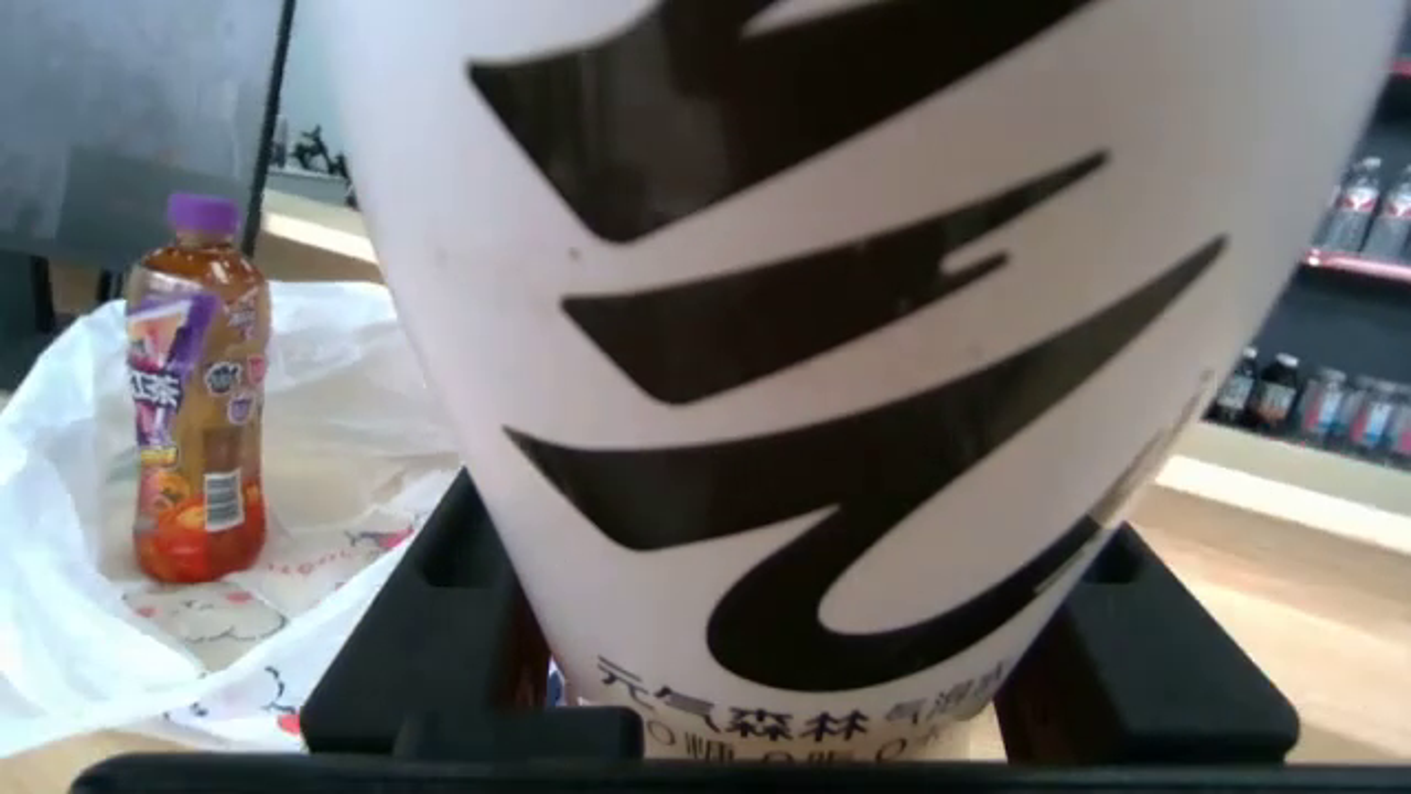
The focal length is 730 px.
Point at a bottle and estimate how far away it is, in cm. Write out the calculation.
Pixel: (199, 290)
Edges: (198, 197), (198, 581)
Apparent size = 581 - 197 = 384 px
Physical size: about 21.8 cm
Distance from the camera = focal length * physical size / apparent size = 730 * 21.8 / 384 = 41.4 cm
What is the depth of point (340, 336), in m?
0.48
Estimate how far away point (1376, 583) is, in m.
0.45
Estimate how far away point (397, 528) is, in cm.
52.0
